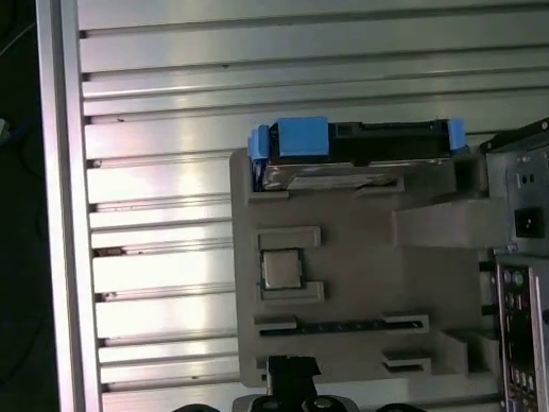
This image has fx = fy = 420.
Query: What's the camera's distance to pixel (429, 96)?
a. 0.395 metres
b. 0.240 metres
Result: a.
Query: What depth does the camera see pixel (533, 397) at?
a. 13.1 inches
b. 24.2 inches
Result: a.
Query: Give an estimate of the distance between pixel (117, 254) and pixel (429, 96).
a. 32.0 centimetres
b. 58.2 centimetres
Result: a.
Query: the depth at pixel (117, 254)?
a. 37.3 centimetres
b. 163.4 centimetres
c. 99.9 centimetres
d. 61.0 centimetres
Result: a.
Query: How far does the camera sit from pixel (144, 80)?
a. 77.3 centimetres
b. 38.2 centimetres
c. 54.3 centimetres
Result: b.
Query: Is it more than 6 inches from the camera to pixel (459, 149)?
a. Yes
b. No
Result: a.
